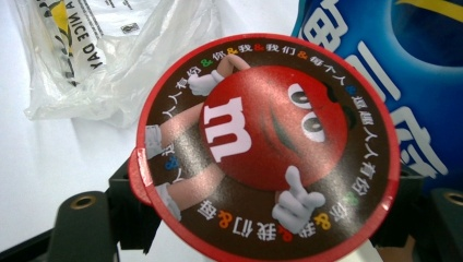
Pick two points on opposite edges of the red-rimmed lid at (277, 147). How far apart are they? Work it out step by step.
Real span: about 5.8 cm
Edges: (137, 147), (396, 147)
Span in pixels = 396 - 137 = 259 px
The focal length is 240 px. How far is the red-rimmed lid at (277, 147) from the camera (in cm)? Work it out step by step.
Distance = focal length * real span / span in pixels = 240 * 5.8 / 259 = 5.4 cm
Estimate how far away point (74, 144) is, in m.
0.248
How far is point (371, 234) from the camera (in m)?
0.045
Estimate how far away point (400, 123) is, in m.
0.119
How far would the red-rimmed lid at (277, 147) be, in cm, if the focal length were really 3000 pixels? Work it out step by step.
Distance = focal length * real span / span in pixels = 3000 * 5.8 / 259 = 67.2 cm
